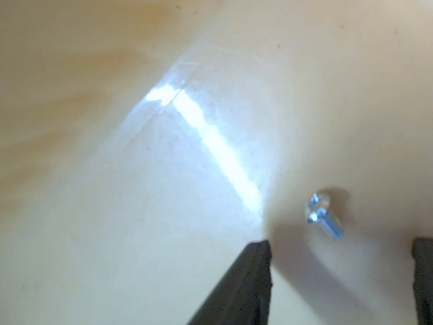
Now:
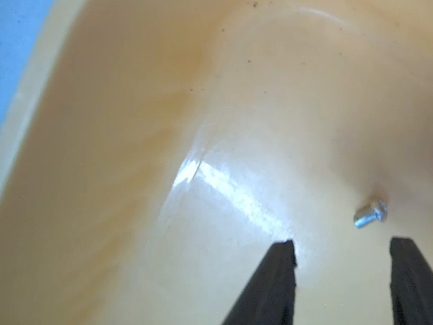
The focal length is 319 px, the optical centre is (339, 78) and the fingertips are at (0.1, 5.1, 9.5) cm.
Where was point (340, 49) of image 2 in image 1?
[398, 25]
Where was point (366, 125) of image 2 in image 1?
[398, 136]
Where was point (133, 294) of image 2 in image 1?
[33, 239]
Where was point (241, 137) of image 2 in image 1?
[228, 93]
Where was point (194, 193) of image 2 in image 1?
[145, 143]
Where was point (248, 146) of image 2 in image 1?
[235, 109]
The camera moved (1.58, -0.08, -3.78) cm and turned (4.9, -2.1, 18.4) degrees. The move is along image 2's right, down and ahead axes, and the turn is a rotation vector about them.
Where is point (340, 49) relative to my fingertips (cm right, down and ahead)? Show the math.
Match in image 1: (398, 25)
Lens distortion: small
Corrected for the turn = (398, 25) rotated by (-4.9, 2.1, -18.4) degrees = (394, 34)
Disparity in x = 394 - 340 = 54 px
Pixels from centre = 394 - 339 = 55 px
Depth = (focal length * move right - pixels from centre * move ahead) / disparity = (319 * 1.58 - 55 * (-3.78)) / 54 = (504.02 - (-207.9)) / 54 = 711.92 / 54 = 13.2 cm
Right of the camera = (x - centre x) * depth / focal length = (340 - 339) * 13.2 / 319 = 0.0 cm
Down from the camera = (y - centre y) * depth / focal length = (49 - 78) * 13.2 / 319 = -1.2 cm
Offset = (right, down, depth) - fingertips = (0.0, -1.2, 13.2) - (0.1, 5.1, 9.5) = (-0.1, -6.3, 3.7) cm
If I closed now, would that point be between the fingertips? no
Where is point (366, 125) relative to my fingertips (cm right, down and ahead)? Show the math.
Match in image 1: (398, 136)
Lens distortion: small
Corrected for the turn = (398, 136) rotated by (-4.9, 2.1, -18.4) degrees = (431, 141)
Disparity in x = 431 - 366 = 65 px
Pixels from centre = 431 - 339 = 92 px
Depth = (focal length * move right - pixels from centre * move ahead) / disparity = (319 * 1.58 - 92 * (-3.78)) / 65 = (504.02 - (-347.76)) / 65 = 851.78 / 65 = 13.1 cm
Right of the camera = (x - centre x) * depth / focal length = (366 - 339) * 13.1 / 319 = 1.1 cm
Down from the camera = (y - centre y) * depth / focal length = (125 - 78) * 13.1 / 319 = 1.9 cm
Offset = (right, down, depth) - fingertips = (1.1, 1.9, 13.1) - (0.1, 5.1, 9.5) = (1.0, -3.2, 3.6) cm
If I closed now, would that point be between the fingertips? no
